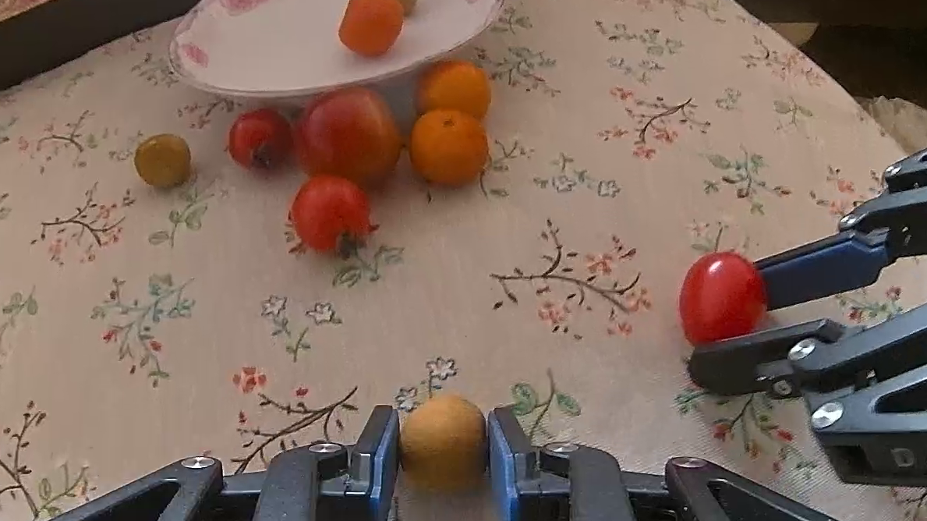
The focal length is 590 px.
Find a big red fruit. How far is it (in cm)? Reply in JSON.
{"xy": [349, 133], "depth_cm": 21.3}
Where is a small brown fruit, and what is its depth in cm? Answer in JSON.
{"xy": [443, 441], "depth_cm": 14.1}
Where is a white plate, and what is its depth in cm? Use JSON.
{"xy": [215, 51], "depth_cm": 29.2}
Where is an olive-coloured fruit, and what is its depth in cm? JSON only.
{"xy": [162, 159], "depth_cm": 23.4}
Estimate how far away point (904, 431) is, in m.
0.081
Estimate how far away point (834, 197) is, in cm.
22.2
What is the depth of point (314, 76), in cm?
28.1
